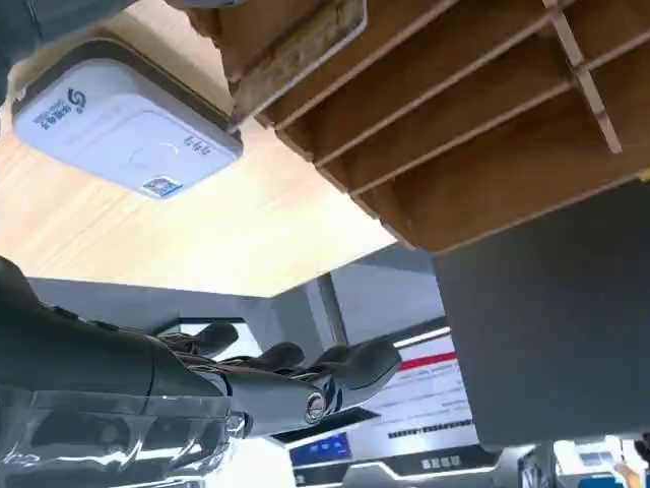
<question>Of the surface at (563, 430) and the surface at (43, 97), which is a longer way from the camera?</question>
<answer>surface at (563, 430)</answer>
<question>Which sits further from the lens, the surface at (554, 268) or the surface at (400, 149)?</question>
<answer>surface at (554, 268)</answer>
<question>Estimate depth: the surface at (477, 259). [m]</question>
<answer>0.325</answer>
